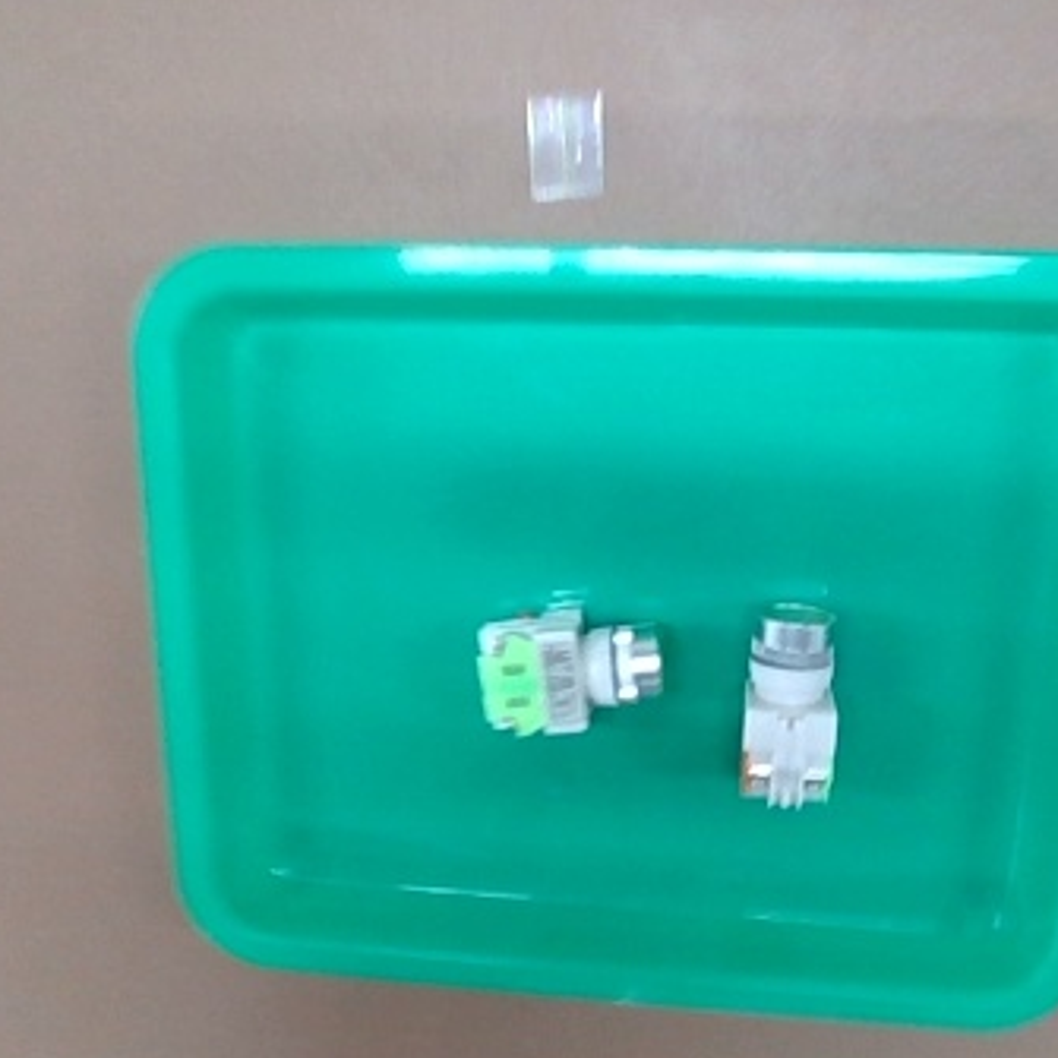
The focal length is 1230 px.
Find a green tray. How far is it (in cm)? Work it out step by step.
Pixel: (408, 443)
Edges: (646, 998), (664, 250)
Size in the image = sqrt((664 - 646)^2 + (998 - 250)^2) = 748 px
True size: about 26.8 cm
Distance from the camera = focal length * true size / size in the image = 1230 * 26.8 / 748 = 44.1 cm
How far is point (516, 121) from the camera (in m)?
0.397
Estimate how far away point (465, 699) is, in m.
0.465
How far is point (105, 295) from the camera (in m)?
0.436
